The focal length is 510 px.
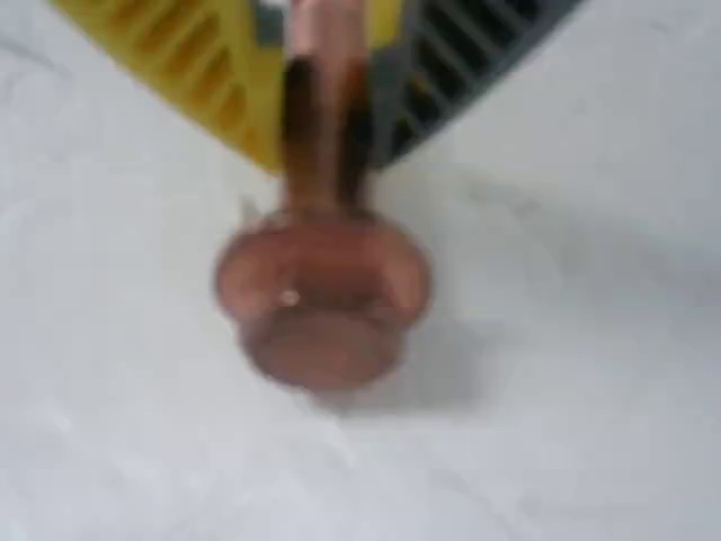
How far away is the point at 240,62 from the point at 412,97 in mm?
29

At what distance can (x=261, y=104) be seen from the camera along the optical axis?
92mm

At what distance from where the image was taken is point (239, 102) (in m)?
0.09

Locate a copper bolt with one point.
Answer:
(321, 295)

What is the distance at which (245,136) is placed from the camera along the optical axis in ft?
0.32

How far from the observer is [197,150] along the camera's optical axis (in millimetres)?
123

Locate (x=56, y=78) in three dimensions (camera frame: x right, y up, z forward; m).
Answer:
(-0.067, 0.042, 0.118)

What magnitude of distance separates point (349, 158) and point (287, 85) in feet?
0.06

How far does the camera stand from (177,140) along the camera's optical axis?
12.3cm

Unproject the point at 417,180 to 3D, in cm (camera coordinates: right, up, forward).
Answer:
(1.7, 2.0, 12.4)

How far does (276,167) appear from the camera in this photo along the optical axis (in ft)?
0.35

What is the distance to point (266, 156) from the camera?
10.4 centimetres

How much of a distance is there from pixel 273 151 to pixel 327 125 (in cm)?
1.3

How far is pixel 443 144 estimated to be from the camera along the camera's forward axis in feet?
0.40

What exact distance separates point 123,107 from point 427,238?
0.260 feet
